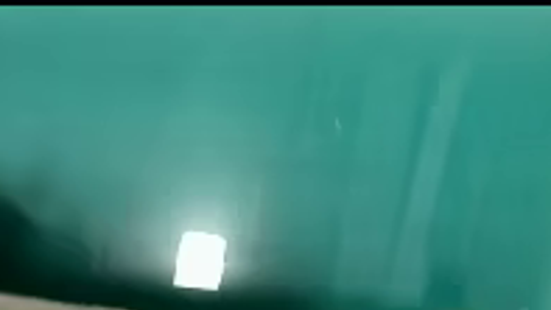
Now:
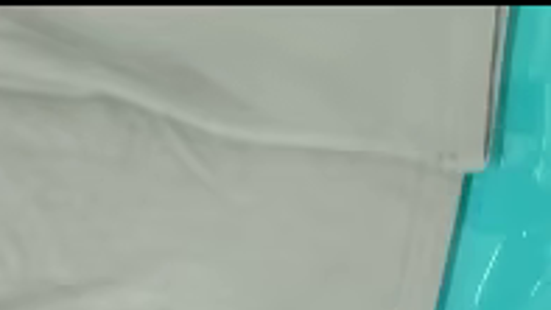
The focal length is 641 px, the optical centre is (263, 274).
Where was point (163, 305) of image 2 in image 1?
out of view
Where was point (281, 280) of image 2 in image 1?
out of view
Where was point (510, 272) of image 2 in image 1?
out of view
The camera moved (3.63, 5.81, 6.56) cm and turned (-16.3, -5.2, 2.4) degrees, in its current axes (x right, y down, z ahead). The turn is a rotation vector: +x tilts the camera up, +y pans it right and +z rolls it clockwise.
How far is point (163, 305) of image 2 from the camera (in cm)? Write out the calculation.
Match in image 1: out of view, so can't triangulate
Estimated depth ≈ 40.7 cm
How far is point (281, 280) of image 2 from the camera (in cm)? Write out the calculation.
Match in image 1: out of view, so can't triangulate
Estimated depth ≈ 37.9 cm
